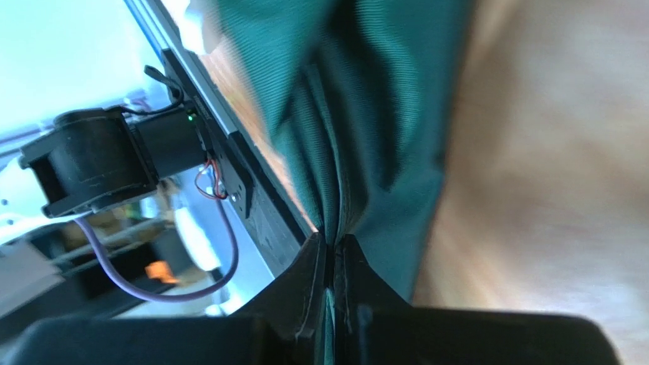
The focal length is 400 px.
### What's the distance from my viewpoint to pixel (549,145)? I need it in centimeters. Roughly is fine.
approx. 11 cm

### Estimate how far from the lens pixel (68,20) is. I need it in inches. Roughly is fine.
approx. 23 in

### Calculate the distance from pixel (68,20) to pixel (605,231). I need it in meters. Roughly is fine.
approx. 0.70 m

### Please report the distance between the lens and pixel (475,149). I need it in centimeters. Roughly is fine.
approx. 13 cm

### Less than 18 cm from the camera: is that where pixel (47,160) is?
no

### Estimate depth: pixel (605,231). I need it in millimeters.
approx. 102 mm

